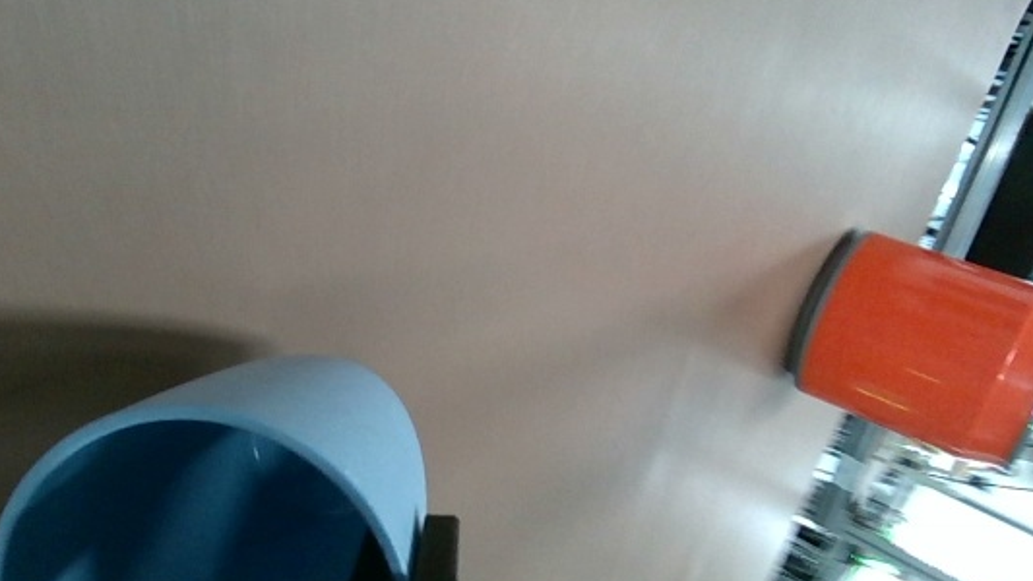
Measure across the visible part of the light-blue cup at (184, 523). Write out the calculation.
Physical span ≈ 6.9 cm
Edges: (9, 498), (410, 555)
Apparent span = √((410 − 9)² + (555 − 498)²) = 405 px
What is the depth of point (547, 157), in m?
0.293
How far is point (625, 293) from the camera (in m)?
0.386
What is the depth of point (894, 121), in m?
0.644
